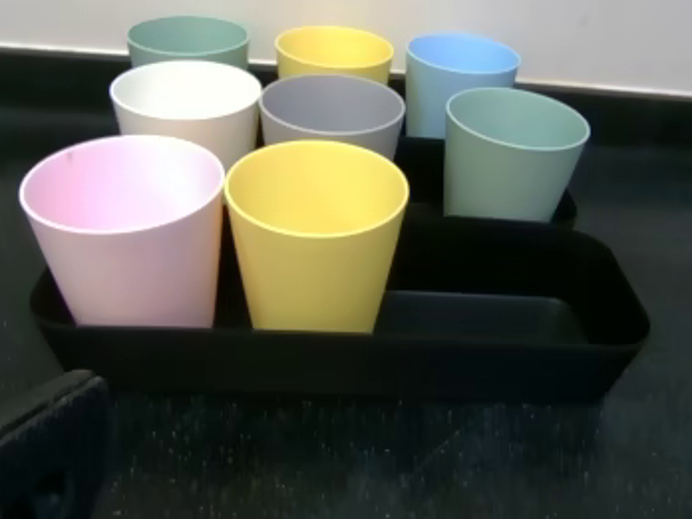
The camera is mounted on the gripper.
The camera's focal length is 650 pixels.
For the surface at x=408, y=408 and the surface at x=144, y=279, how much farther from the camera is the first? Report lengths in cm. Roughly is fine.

4 centimeters

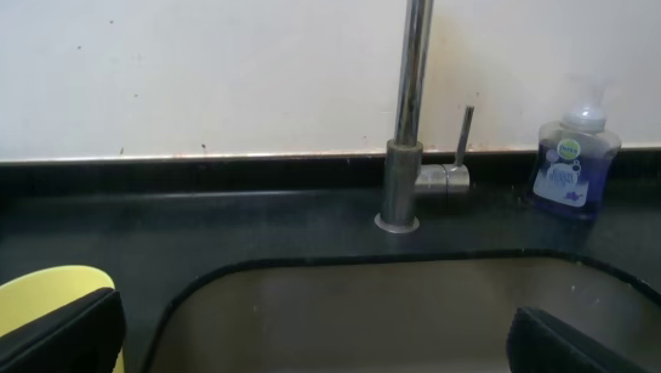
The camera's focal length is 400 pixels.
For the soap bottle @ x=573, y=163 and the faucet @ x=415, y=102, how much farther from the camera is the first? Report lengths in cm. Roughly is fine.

6 centimeters

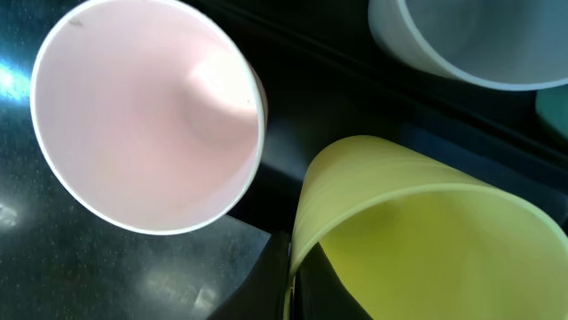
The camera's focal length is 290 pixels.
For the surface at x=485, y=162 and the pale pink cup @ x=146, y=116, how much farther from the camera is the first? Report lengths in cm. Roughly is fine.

2 centimeters

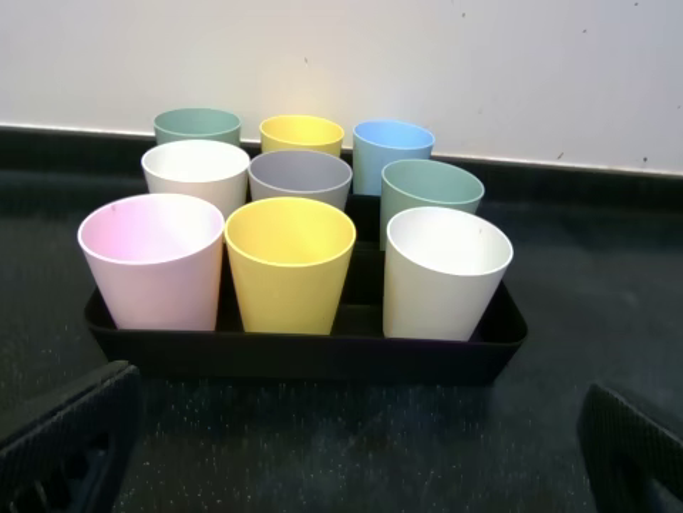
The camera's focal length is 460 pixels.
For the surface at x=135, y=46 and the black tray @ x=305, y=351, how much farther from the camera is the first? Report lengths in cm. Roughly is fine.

16 centimeters

